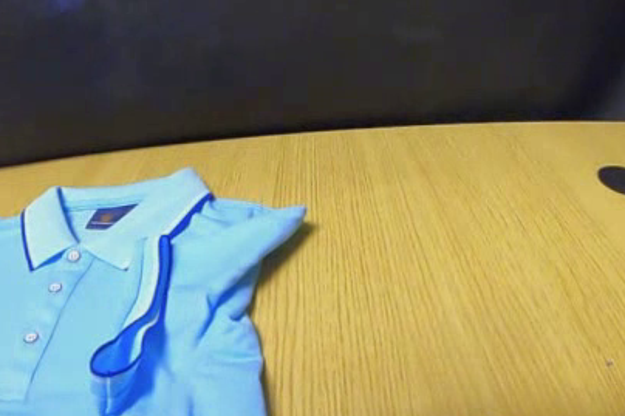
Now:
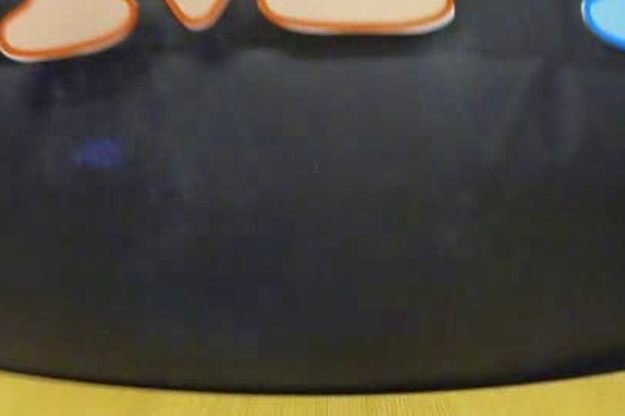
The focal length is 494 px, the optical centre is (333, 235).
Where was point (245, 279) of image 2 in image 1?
[167, 44]
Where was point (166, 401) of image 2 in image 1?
[113, 157]
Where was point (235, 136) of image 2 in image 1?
out of view
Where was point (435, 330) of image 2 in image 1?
[332, 76]
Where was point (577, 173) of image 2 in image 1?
out of view
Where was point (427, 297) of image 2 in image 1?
[321, 47]
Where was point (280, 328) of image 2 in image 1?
[201, 82]
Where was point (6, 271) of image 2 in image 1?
out of view
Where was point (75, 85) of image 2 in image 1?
out of view
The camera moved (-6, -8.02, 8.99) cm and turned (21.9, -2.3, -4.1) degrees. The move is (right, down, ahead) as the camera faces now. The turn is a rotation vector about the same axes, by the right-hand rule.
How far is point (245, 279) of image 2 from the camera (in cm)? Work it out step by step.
In image 1: (167, 44)
Lens distortion: too large to triangulate
Estimated depth ≈ 36.7 cm
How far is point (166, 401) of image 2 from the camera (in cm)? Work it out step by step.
In image 1: (113, 157)
Lens distortion: too large to triangulate
Estimated depth ≈ 38.5 cm
